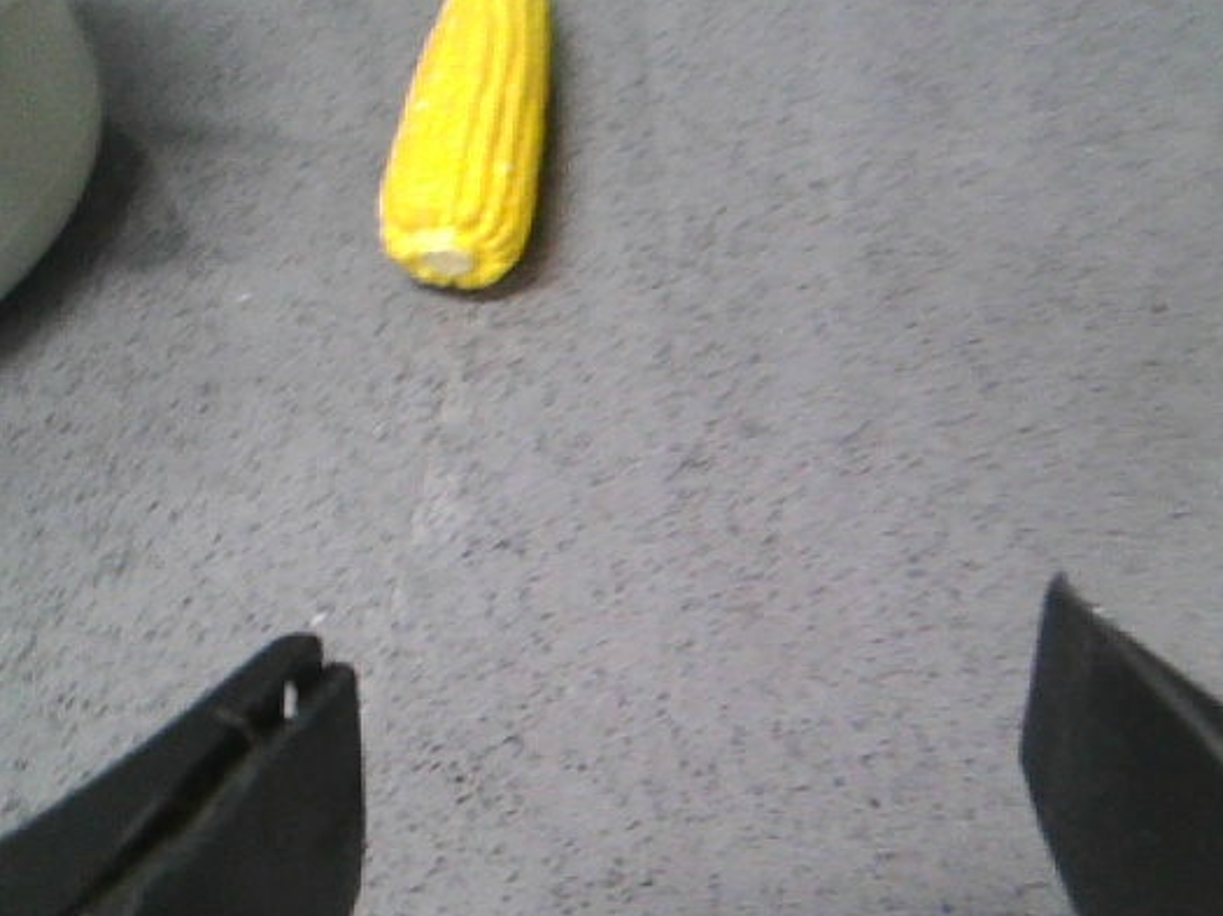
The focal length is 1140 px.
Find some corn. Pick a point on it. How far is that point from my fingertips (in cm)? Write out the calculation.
Where the fingertips would meet: at (692, 707), depth ≈ 11.7 cm
Corn: at (467, 150), depth ≈ 38.3 cm
Forward = object depth - fingertip depth = 38.3 - 11.7 = 26.6 cm
Right of the fingertips ≈ -6.9 cm
Down from the fingertips ≈ -11.3 cm
Total distance = sqrt(forward^2 + right^2 + down^2) = sqrt(26.6^2 + (-6.9)^2 + (-11.3)^2) = 29.7 cm
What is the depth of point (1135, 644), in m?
0.104
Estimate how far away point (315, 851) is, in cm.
10.4
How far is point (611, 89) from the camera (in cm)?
46.9
